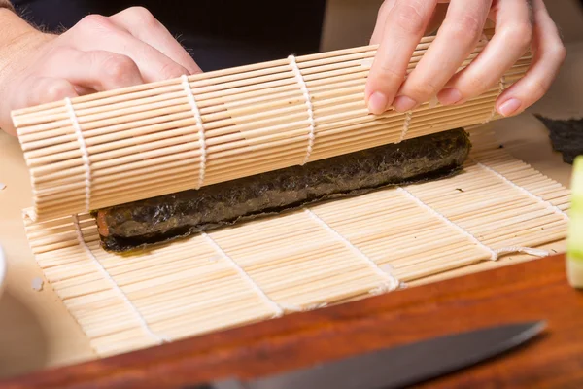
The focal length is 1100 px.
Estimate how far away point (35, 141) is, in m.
0.52
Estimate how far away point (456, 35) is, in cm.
55.2
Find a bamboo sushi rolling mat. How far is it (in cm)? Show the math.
Position in the image: (262, 244)
Edges: (25, 213), (565, 190)
Span in pixels = sqrt((565 - 25)**2 + (213 - 190)**2) = 540 px
Actual span ~ 27.0 cm
Depth = focal length * actual span / span in pixels = 1100 * 27.0 / 540 = 55.0 cm
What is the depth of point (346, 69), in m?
0.57
